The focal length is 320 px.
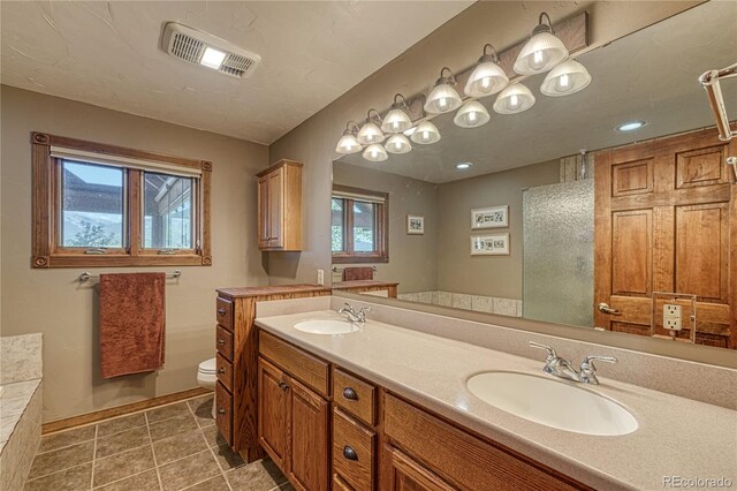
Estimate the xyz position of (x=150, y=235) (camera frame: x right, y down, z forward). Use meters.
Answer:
(-1.81, -0.08, 2.70)

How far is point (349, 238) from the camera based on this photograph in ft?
7.34

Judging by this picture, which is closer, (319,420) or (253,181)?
(319,420)

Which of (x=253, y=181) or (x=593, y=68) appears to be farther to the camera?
(x=253, y=181)

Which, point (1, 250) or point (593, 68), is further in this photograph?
point (1, 250)

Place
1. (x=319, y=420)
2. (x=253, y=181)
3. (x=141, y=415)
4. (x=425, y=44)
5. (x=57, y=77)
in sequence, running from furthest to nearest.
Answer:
1. (x=253, y=181)
2. (x=141, y=415)
3. (x=57, y=77)
4. (x=425, y=44)
5. (x=319, y=420)

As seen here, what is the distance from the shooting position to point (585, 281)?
1192 millimetres

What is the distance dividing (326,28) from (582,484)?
6.40 feet

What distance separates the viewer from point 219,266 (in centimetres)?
298

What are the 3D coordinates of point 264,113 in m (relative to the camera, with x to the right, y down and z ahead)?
(-0.82, -1.04, 2.56)

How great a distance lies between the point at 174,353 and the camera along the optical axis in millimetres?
2762

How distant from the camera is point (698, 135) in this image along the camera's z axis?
94cm

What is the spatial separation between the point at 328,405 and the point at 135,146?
8.38ft

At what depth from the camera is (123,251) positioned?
2572mm

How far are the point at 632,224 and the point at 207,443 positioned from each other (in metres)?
2.62

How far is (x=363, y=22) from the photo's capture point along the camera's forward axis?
159cm

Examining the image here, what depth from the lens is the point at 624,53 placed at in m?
1.07

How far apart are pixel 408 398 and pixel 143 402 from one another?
263 cm

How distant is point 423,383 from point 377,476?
1.31 ft

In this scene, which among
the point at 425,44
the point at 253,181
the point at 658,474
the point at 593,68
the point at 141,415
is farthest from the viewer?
the point at 253,181

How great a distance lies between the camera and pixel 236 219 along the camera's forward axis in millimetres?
3090

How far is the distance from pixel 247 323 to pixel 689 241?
2034 millimetres

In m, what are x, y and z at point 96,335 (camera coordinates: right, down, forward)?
(-2.05, 0.68, 2.45)
